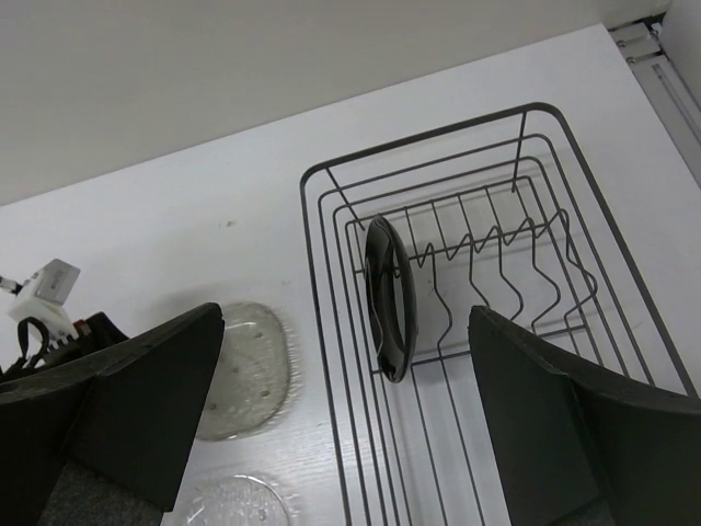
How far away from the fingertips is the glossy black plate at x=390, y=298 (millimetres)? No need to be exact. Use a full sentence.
Distance from the claw tips to the glossy black plate at x=390, y=298 is estimated at 220 millimetres.
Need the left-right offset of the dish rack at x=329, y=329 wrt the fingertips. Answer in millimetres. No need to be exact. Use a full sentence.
For the fingers to line up with the dish rack at x=329, y=329, the hand should shift 30 millimetres to the left.
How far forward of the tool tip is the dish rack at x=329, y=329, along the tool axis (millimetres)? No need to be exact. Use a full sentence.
Looking down the gripper's axis, the fingertips are behind the dish rack at x=329, y=329 by 166 millimetres.
